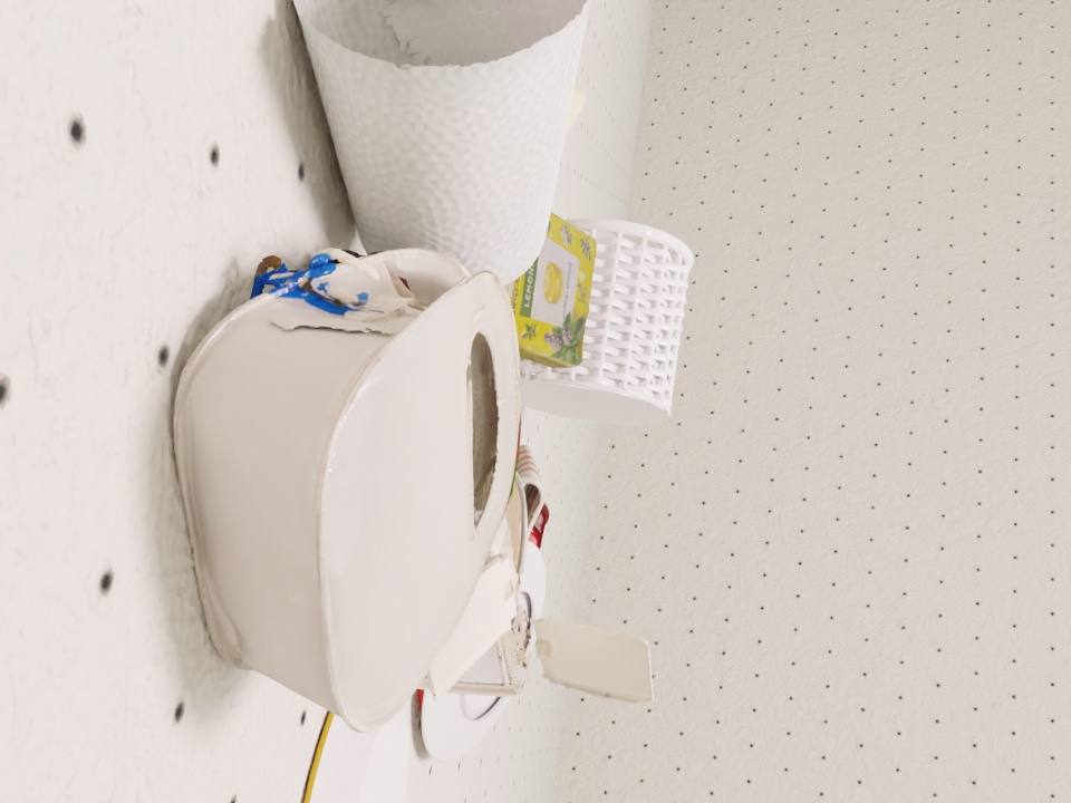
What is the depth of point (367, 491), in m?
0.42
